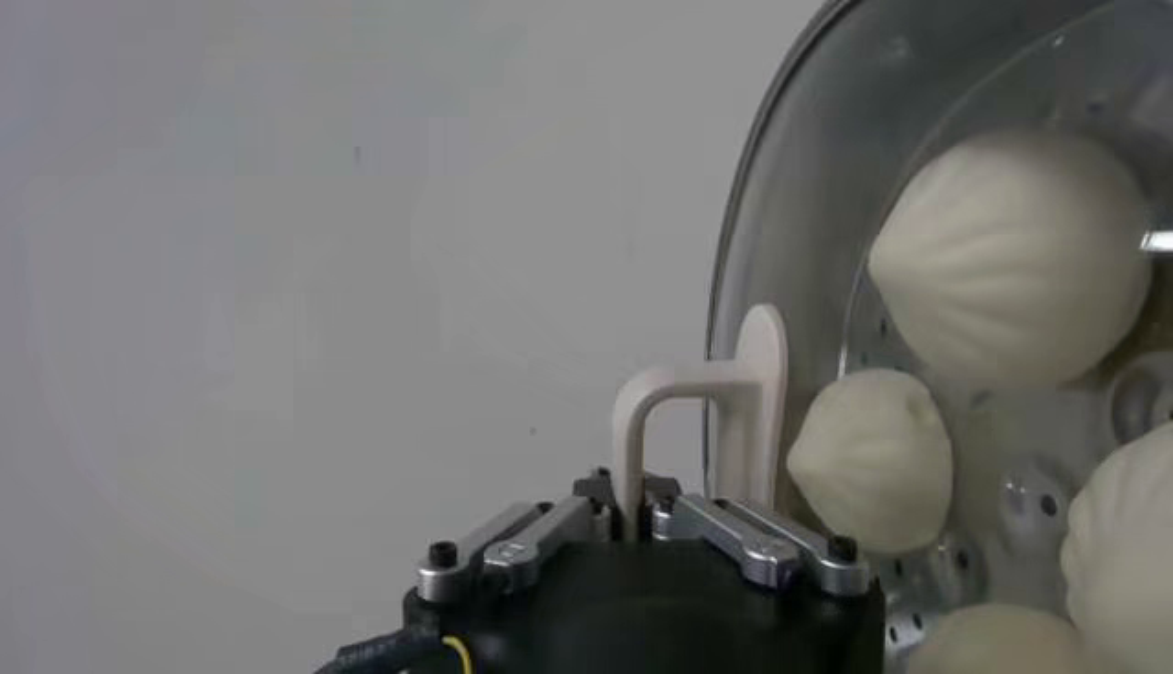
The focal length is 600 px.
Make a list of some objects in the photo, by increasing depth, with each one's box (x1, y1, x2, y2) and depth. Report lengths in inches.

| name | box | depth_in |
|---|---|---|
| white steamed bun | [1061, 423, 1173, 674] | 4.7 |
| white steamed bun | [869, 130, 1149, 386] | 6.3 |
| metal steamer pot | [707, 0, 1173, 672] | 8.5 |
| white steamed bun | [786, 370, 953, 553] | 9.3 |

